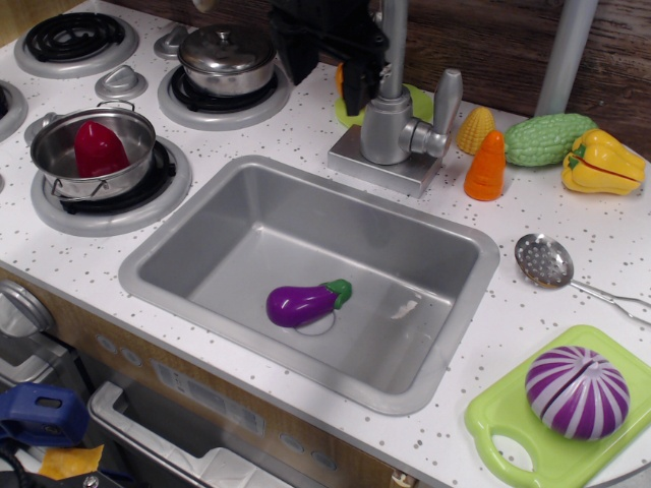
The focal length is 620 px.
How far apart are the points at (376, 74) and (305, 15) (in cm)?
5.8
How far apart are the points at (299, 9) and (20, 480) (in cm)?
30.1
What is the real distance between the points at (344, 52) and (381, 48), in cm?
3.6
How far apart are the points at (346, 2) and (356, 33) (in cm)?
2.0
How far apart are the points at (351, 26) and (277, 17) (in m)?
0.062
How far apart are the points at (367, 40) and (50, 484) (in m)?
0.294
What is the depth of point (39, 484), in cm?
26.6
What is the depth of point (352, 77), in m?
0.400
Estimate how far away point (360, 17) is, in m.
0.392
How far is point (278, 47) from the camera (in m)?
0.435
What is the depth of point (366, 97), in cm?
43.5
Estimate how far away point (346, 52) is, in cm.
40.3
